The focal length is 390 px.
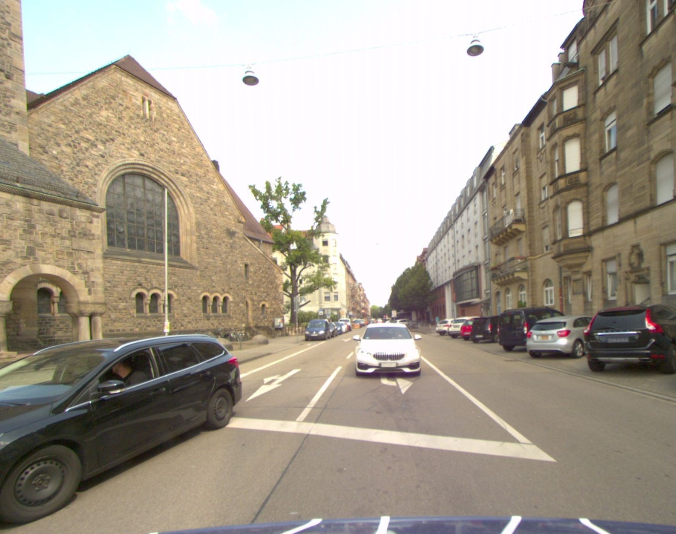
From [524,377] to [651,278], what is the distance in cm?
1026

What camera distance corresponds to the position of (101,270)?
18.6 m

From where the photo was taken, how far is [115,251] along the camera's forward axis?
27.2 metres

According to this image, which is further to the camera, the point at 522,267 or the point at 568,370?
the point at 522,267

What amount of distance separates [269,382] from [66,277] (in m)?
11.2

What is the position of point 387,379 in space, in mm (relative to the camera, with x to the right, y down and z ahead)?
(1432, 3120, 10355)

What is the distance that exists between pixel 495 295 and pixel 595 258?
18507 millimetres

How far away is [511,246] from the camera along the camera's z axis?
104 feet

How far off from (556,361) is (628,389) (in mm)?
5192

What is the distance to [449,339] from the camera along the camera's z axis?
1080 inches

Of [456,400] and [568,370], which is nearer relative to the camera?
[456,400]

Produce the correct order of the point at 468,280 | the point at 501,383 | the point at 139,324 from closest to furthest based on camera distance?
1. the point at 501,383
2. the point at 139,324
3. the point at 468,280

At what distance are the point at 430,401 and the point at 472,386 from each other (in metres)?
2.00

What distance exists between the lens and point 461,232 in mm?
53867

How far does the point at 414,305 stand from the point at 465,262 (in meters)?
26.6

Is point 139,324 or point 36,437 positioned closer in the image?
point 36,437

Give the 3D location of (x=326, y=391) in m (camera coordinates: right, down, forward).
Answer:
(-0.21, 2.96, 9.01)

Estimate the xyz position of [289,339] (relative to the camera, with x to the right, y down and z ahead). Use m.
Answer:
(-4.09, 6.58, 35.07)

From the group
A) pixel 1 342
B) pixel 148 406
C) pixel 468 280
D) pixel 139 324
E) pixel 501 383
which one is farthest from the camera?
pixel 468 280

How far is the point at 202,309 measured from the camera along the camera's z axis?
104 feet

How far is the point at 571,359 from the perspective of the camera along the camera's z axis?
38.2 feet

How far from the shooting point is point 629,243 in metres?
16.7

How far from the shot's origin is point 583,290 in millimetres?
20602
